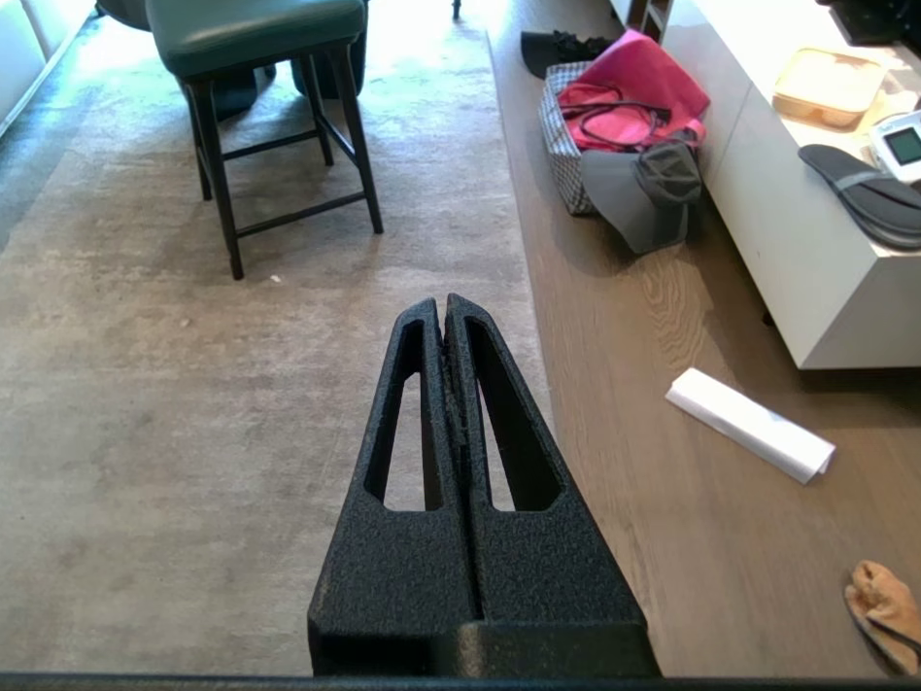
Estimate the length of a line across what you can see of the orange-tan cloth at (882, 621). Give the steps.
Actual size ≈ 9.4 cm
Edge pixels: (865, 636), (913, 597)
Apparent size = sqrt((913 - 865)^2 + (636 - 597)^2) = 62 px
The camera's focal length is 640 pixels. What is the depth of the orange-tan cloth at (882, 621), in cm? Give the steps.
Distance from the camera = focal length * actual size / apparent size = 640 * 9.4 / 62 = 97.0 cm
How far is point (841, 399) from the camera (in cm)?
129.0
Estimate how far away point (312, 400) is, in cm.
135.5
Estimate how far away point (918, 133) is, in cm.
108.6
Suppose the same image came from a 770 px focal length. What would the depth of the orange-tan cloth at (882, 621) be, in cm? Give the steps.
Distance from the camera = focal length * actual size / apparent size = 770 * 9.4 / 62 = 116.7 cm
